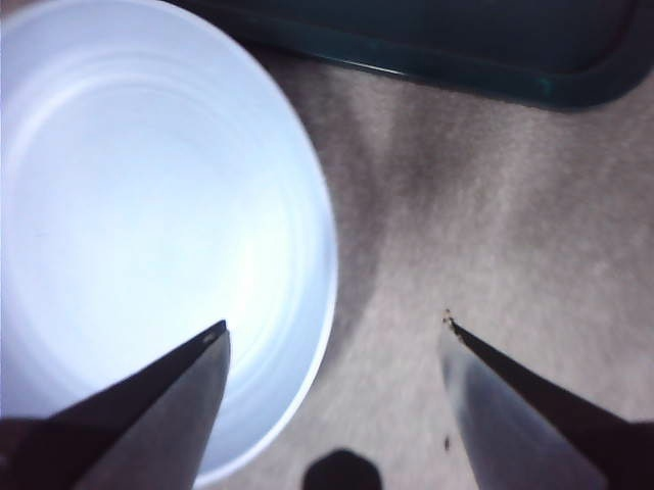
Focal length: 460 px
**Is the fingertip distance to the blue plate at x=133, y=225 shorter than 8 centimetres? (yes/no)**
No.

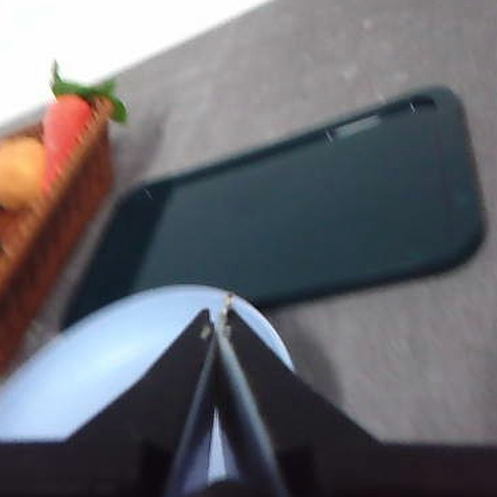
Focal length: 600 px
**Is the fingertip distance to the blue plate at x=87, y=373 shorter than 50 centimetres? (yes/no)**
Yes.

